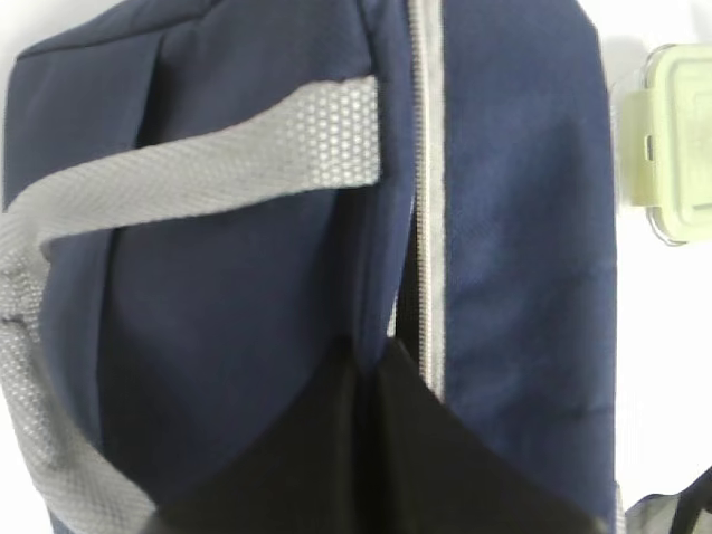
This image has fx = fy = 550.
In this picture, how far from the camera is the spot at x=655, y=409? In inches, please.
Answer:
19.7 in
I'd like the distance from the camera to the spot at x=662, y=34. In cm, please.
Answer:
49.2 cm
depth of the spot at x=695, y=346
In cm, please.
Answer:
52.7 cm
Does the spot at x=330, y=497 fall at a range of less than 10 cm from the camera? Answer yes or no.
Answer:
yes
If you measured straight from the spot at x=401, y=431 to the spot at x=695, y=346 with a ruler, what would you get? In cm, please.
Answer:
54.9 cm
